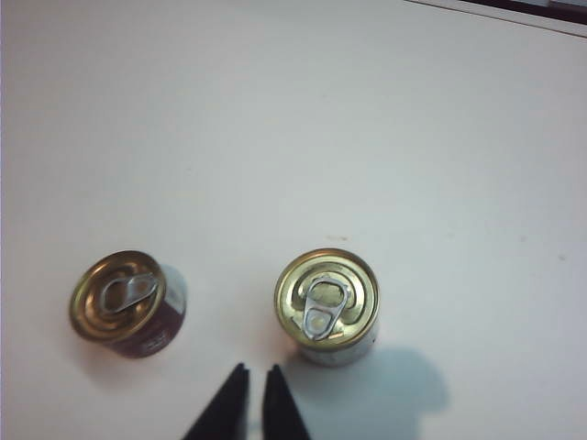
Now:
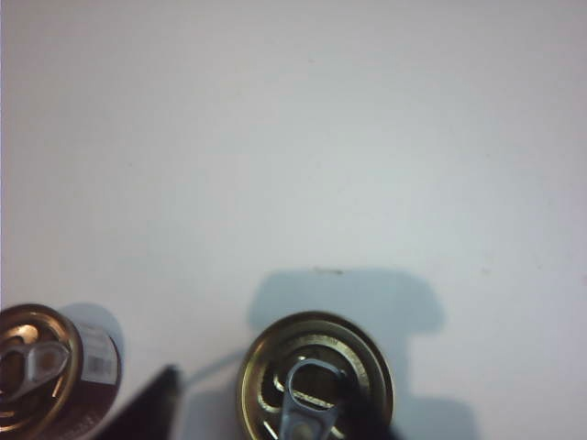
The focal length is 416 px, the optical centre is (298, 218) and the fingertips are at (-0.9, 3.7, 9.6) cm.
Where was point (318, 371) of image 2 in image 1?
[329, 285]
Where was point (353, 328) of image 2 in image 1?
[353, 259]
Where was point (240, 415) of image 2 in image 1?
[277, 311]
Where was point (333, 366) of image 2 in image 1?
[339, 282]
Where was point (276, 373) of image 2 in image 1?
[301, 287]
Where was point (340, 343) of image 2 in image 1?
[345, 268]
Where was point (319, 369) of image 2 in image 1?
[330, 284]
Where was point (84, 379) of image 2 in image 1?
[166, 300]
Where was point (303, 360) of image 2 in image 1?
[319, 279]
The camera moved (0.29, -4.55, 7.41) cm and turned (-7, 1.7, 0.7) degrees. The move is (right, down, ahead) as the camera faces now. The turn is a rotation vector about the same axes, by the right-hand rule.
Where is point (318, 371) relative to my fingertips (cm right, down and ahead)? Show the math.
In image 1: (329, 285)
Lens distortion: small
Without the rotation = (329, 285) rotated by (7, -1.7, -0.7) degrees = (317, 233)
Disparity in y = 233 - 371 = -138 px
Pixels from centre = 233 - 218 = 15 px
Depth = (focal length * move down - pixels from centre * move ahead) / disparity = (416 * (-4.55) - 15 * 7.41) / (-138) = (-1892.8 - 111.15) / (-138) = -2003.95 / (-138) = 14.5 cm
Right of the camera = (x - centre x) * depth / focal length = (318 - 298) * 14.5 / 416 = 0.7 cm
Down from the camera = (y - centre y) * depth / focal length = (371 - 218) * 14.5 / 416 = 5.3 cm
From the fingertips = (right, down, depth) - fingertips = (0.7, 5.3, 14.5) - (-0.9, 3.7, 9.6) = (1.6, 1.6, 4.9) cm
Between the fingers? no
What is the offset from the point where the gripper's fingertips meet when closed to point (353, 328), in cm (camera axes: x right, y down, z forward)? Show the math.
In image 1: (353, 259)
Lens distortion: small
Without the rotation = (353, 259) rotated by (7, -1.7, -0.7) degrees = (340, 207)
Disparity in y = 207 - 328 = -121 px
Pixels from centre = 207 - 218 = -11 px
Depth = (focal length * move down - pixels from centre * move ahead) / disparity = (416 * (-4.55) - (-11) * 7.41) / (-121) = (-1892.8 - (-81.51)) / (-121) = -1811.29 / (-121) = 15.0 cm
Right of the camera = (x - centre x) * depth / focal length = (353 - 298) * 15.0 / 416 = 2.0 cm
Down from the camera = (y - centre y) * depth / focal length = (328 - 218) * 15.0 / 416 = 4.0 cm
From the fingertips = (right, down, depth) - fingertips = (2.0, 4.0, 15.0) - (-0.9, 3.7, 9.6) = (2.9, 0.3, 5.4) cm
Between the fingers? no
